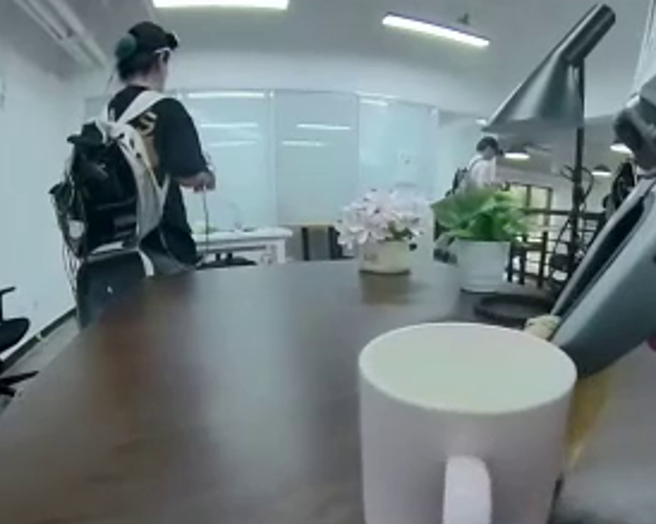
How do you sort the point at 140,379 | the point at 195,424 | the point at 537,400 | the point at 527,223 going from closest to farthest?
1. the point at 537,400
2. the point at 195,424
3. the point at 140,379
4. the point at 527,223

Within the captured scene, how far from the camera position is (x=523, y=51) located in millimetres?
3839

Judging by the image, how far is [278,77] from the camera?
166.82 inches

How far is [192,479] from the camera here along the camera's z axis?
7.68 inches

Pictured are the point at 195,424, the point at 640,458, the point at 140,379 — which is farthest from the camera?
the point at 140,379

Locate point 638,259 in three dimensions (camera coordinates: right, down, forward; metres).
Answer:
(0.106, -0.007, 0.097)

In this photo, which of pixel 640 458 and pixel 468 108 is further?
pixel 468 108

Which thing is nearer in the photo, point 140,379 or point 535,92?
point 140,379

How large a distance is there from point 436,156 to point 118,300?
176.91 inches

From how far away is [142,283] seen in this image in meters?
0.866

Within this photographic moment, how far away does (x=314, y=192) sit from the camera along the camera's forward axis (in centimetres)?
444.2

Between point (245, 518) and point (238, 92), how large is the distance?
4639 mm

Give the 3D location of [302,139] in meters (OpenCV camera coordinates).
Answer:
(-0.321, -1.403, 4.374)

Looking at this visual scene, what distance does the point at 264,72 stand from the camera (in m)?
4.215

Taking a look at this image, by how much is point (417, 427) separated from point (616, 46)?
433.0cm

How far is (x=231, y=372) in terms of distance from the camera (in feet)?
1.140

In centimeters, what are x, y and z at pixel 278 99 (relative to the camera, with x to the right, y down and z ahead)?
(-61.0, -184.3, 428.2)

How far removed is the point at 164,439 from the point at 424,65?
197.85 inches

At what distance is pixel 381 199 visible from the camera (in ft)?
2.653

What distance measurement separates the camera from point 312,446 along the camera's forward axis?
0.217 m

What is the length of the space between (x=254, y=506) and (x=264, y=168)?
14.430ft

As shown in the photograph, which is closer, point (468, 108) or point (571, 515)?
point (571, 515)

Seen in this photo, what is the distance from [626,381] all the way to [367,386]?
11.60 inches
